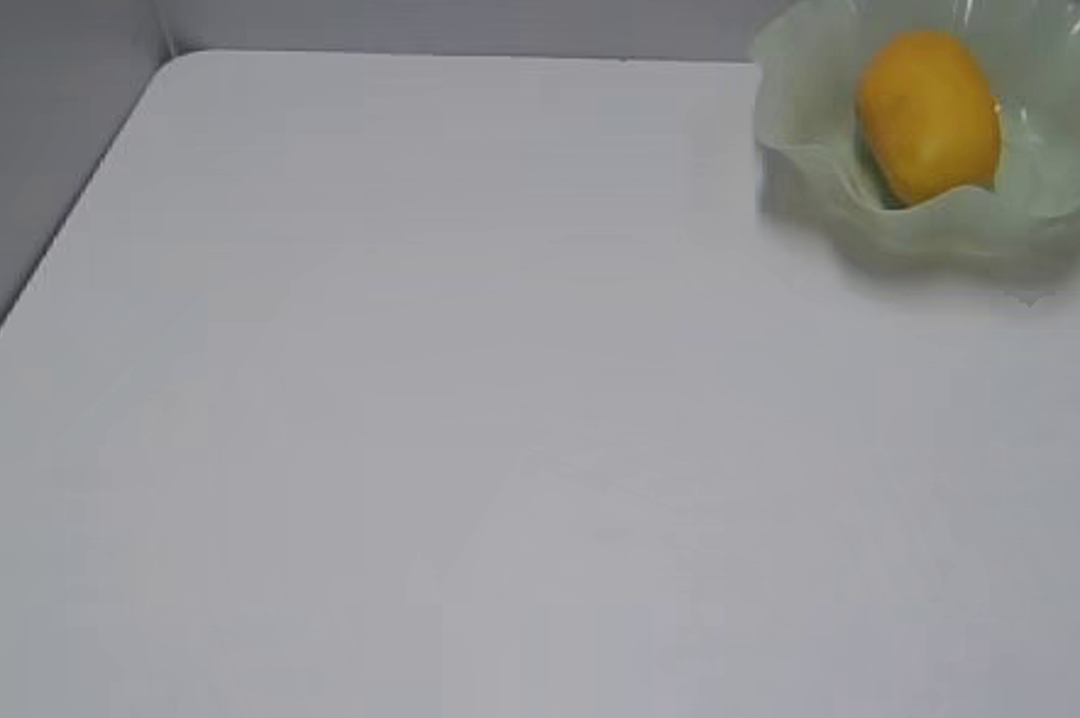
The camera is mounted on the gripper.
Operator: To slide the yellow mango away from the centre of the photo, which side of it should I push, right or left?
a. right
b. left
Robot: b
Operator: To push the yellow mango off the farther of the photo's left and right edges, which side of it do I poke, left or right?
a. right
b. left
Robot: a
